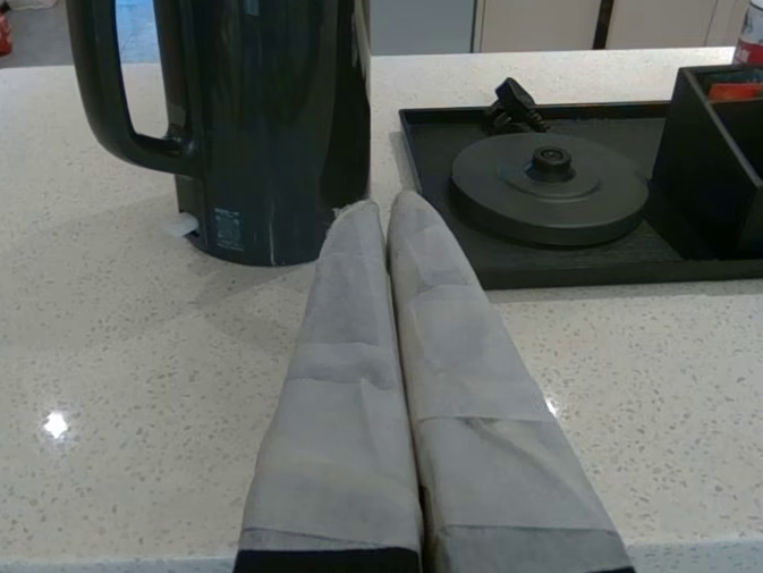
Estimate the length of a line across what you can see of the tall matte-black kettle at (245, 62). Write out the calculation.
Actual size ≈ 17.2 cm
Edge pixels: (73, 62), (368, 63)
Apparent size = √((368 - 73)² + (63 - 62)²) = 295 px
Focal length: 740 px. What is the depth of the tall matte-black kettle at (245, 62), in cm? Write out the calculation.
Depth = focal length × actual size / apparent size = 740 × 17.2 / 295 = 43.1 cm
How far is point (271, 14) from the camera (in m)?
0.399
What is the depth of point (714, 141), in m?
0.480
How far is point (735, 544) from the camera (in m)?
0.324
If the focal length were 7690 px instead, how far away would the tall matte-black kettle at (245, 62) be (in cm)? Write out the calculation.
Depth = focal length × actual size / apparent size = 7690 × 17.2 / 295 = 448.4 cm
